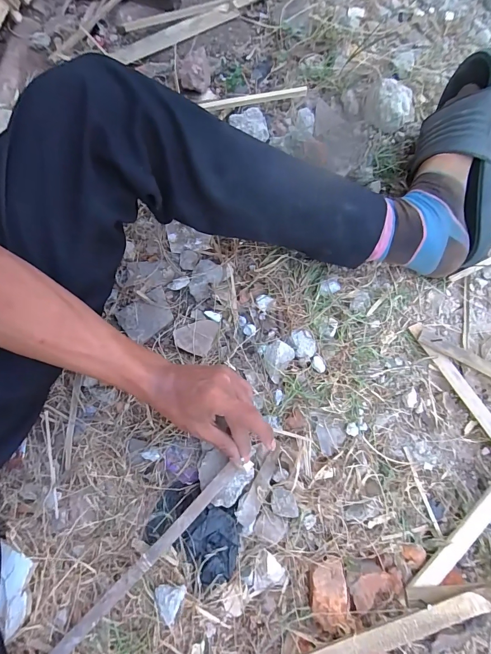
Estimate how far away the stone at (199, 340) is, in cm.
45.4
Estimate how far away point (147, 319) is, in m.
0.455
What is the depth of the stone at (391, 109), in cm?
55.1
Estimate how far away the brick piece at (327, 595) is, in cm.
35.0
